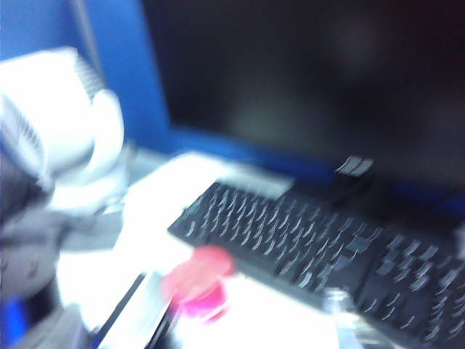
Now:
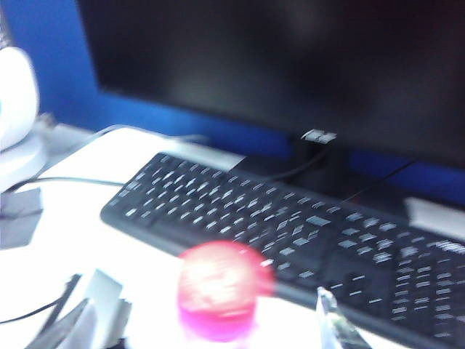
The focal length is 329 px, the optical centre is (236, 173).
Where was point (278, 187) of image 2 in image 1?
[320, 215]
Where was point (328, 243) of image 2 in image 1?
[365, 269]
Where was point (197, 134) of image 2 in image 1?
[253, 162]
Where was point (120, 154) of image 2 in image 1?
[185, 181]
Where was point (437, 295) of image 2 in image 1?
out of view
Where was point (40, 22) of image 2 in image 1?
[126, 72]
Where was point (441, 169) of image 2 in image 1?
out of view
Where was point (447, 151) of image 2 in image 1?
out of view
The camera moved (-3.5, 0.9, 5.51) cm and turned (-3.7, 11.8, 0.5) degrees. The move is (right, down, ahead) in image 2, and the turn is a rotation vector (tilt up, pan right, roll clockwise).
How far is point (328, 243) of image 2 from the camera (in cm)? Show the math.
Same point in image 1: (365, 269)
Lens distortion: small
Corrected for the turn = (365, 269) rotated by (3.7, -11.8, -0.5) degrees = (291, 241)
Shift in x = 291 - 328 = -37 px
Pixels from centre = 291 - 236 = 55 px
Depth = (focal length * move right - pixels from centre * move ahead) / shift = (329 * (-3.5) - 55 * 5.51) / (-37) = (-1151.5 - 303.05) / (-37) = -1454.55 / (-37) = 39.3 cm
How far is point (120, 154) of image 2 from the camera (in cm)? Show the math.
Same point in image 1: (185, 181)
Lens distortion: small
Corrected for the turn = (185, 181) rotated by (3.7, -11.8, -0.5) degrees = (112, 160)
Shift in x = 112 - 120 = -8 px, too small to triangulate
Estimated depth ≈ 57.8 cm
